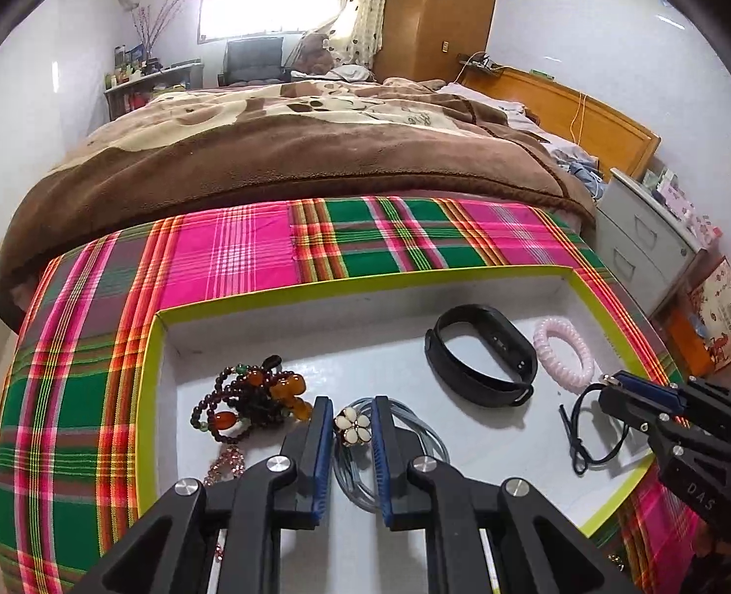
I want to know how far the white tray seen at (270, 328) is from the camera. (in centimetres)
14.6 cm
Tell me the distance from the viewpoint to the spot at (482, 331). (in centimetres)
17.2 cm
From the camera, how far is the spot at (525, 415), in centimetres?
14.2 cm
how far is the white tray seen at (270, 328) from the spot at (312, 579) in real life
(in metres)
0.119 m
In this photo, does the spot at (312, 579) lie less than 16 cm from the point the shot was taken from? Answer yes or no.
yes
